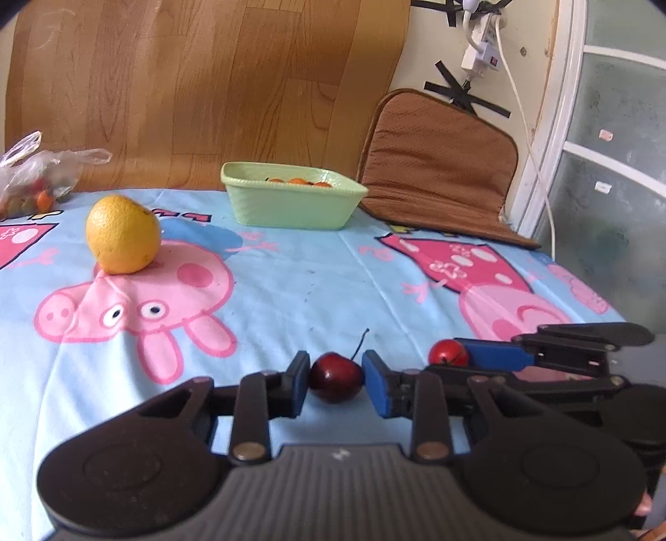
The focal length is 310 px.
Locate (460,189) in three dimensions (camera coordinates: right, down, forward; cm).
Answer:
(25.4, -20.5, 60.1)

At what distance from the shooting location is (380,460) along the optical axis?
5.6 centimetres

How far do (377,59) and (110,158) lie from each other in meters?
0.474

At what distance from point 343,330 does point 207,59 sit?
46.2 cm

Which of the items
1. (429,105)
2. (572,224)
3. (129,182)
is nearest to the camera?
(129,182)

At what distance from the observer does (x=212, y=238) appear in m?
0.286

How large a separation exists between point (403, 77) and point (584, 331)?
20.35 inches

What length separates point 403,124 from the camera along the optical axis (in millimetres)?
500

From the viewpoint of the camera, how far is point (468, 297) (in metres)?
0.283

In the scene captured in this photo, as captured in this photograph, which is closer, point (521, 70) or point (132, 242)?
point (132, 242)

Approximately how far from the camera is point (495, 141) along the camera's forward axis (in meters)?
0.562

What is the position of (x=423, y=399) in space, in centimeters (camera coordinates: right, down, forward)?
(2.4, 3.2, 8.2)

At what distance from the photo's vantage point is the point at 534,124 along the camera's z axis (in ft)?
1.903

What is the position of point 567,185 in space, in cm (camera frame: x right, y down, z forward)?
(52.0, -23.1, 54.3)

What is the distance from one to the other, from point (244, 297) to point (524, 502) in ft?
0.684

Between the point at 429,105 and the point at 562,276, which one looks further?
the point at 429,105

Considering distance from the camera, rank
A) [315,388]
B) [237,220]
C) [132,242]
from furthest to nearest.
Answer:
[237,220] → [132,242] → [315,388]

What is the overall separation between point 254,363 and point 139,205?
0.496ft

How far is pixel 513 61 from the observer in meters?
0.479

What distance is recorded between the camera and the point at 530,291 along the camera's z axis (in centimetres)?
33.4

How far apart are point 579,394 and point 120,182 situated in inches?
23.53

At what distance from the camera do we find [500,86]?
50.9 cm

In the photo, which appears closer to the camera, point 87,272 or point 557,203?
point 87,272
